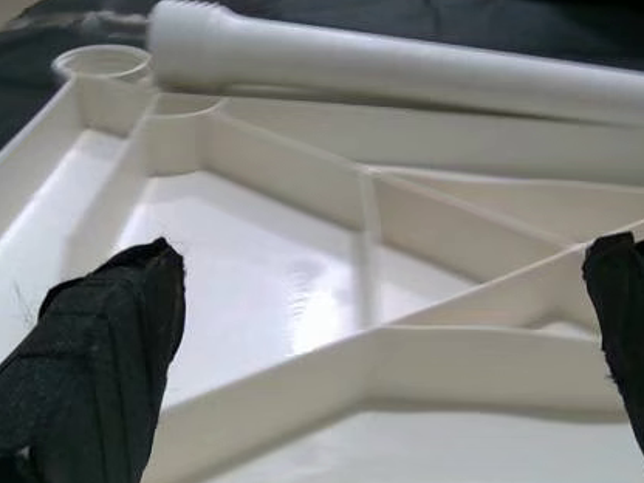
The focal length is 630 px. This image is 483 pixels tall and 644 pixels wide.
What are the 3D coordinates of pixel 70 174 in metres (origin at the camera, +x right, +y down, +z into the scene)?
(-0.123, -0.033, 0.303)

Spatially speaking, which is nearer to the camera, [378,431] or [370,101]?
[378,431]

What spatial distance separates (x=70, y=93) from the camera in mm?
319

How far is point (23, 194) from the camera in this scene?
0.911 ft

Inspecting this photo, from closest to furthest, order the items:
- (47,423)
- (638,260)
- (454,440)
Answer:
(47,423) → (638,260) → (454,440)

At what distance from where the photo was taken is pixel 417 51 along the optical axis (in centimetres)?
30.5

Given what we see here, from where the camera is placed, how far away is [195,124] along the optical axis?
0.293m

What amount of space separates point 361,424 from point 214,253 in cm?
10.0

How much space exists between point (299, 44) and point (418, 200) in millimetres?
106

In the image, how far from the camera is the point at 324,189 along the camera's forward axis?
0.903 ft

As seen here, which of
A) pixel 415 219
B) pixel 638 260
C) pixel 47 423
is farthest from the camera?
pixel 415 219

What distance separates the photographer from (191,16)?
30.7 cm

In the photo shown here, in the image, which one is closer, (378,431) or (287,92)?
(378,431)

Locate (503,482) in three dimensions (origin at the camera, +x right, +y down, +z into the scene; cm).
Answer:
(5.0, 6.5, 17.3)

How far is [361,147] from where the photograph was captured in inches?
12.42

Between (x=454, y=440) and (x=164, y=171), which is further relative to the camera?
(x=164, y=171)

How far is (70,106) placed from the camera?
1.047 ft

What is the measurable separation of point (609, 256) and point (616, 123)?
0.813 ft

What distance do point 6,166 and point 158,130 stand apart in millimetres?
66

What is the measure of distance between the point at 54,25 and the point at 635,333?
0.543 m

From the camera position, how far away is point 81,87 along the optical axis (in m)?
0.325

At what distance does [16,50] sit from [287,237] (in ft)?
1.073

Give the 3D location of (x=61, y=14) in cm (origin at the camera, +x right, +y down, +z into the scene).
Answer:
(-23.2, -20.2, 54.3)
